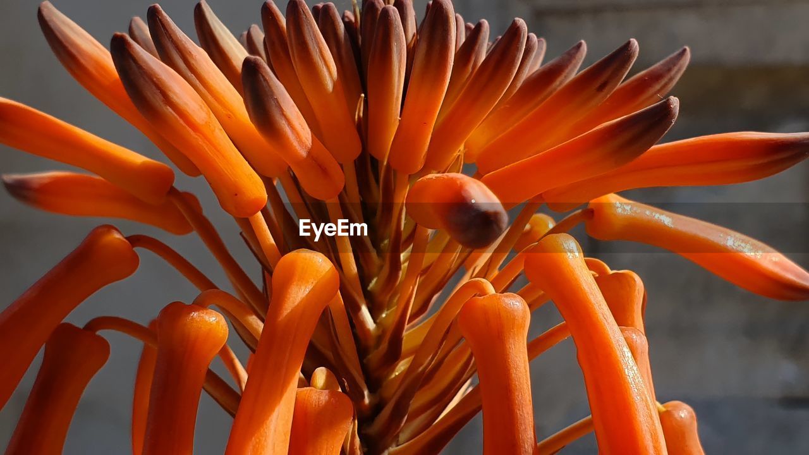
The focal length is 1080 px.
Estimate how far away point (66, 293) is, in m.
0.158
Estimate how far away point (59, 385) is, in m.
0.159
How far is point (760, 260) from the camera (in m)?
0.165
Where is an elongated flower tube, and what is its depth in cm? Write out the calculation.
Pixel: (585, 154)
Edge pixels: (494, 193), (679, 109)
Span in pixels = sqrt((679 - 494)^2 + (193 - 109)^2) = 203 px
Physical span ≈ 2.8 cm
Distance from the camera = focal length * physical span / span in pixels = 1080 * 2.8 / 203 = 14.9 cm
